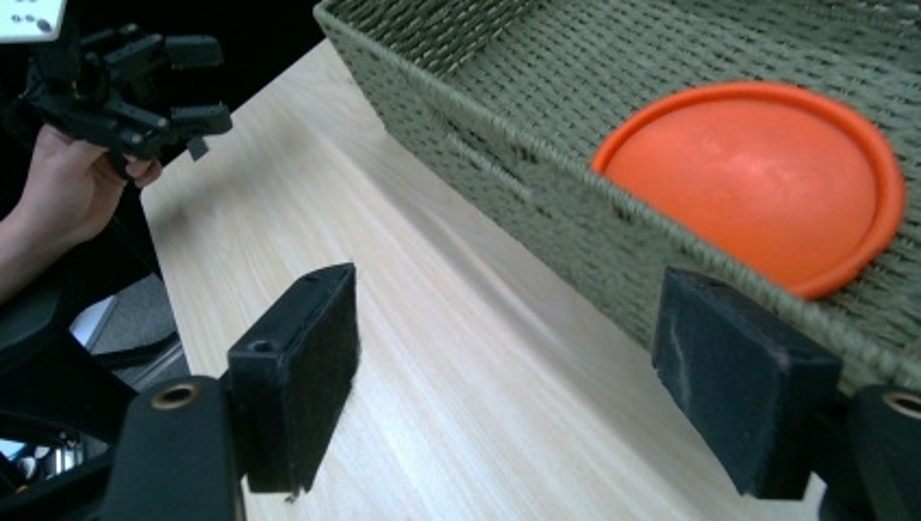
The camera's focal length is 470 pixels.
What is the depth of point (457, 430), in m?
0.267
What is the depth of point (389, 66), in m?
0.271
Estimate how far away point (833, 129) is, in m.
0.251
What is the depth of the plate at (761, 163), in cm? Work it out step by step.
Real size ≈ 13.7 cm
Opposite edges: (660, 100), (887, 244)
Apparent size = √((887 - 660)² + (244 - 100)²) = 269 px
Depth = focal length · real size / apparent size = 470 · 13.7 / 269 = 23.9 cm
